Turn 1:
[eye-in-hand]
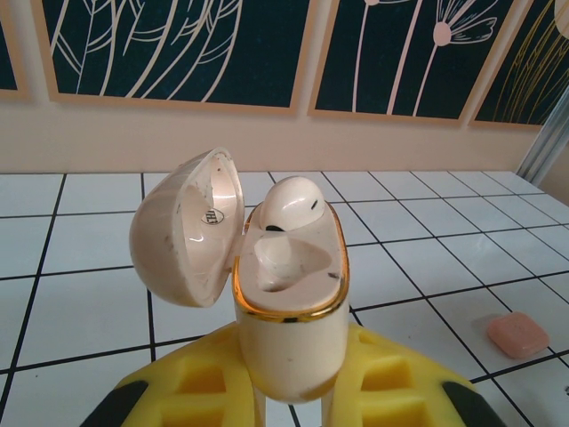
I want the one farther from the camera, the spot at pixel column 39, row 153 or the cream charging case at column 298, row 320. the spot at pixel column 39, row 153
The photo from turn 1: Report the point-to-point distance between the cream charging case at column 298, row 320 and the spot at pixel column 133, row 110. ~48.5 centimetres
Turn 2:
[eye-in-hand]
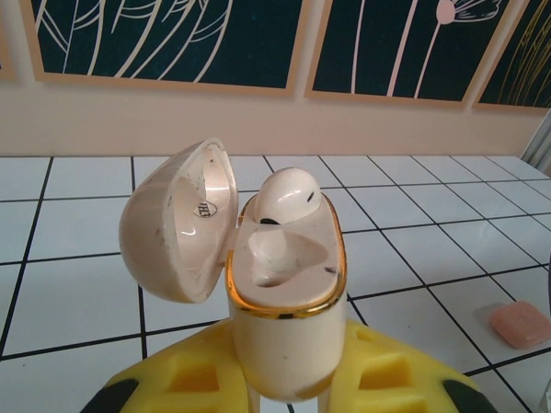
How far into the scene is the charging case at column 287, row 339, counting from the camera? ~6.0 centimetres
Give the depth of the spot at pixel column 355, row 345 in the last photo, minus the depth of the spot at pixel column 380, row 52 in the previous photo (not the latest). -46.6 centimetres
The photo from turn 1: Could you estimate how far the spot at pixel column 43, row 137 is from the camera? ~45.3 centimetres
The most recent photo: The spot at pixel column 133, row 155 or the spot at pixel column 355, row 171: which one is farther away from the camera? the spot at pixel column 355, row 171
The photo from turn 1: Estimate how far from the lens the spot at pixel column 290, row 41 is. ~48.6 centimetres
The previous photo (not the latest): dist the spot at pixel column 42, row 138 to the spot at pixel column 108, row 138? ~7.9 centimetres
